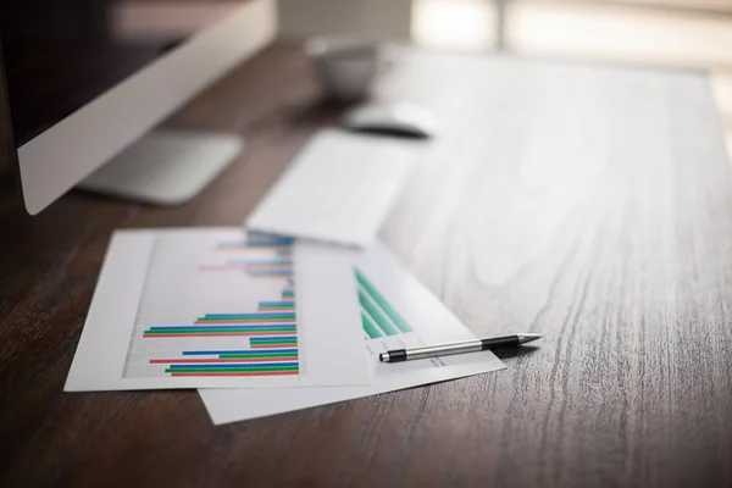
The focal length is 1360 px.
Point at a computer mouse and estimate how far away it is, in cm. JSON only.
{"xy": [392, 120], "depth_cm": 151.2}
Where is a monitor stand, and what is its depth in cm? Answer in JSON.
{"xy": [165, 166], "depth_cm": 142.6}
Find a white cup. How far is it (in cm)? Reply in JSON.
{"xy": [344, 65], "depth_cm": 158.9}
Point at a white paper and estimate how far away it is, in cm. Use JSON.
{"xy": [221, 314], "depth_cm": 116.4}
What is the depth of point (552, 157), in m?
1.463
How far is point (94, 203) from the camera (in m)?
1.344
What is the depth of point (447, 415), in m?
1.057
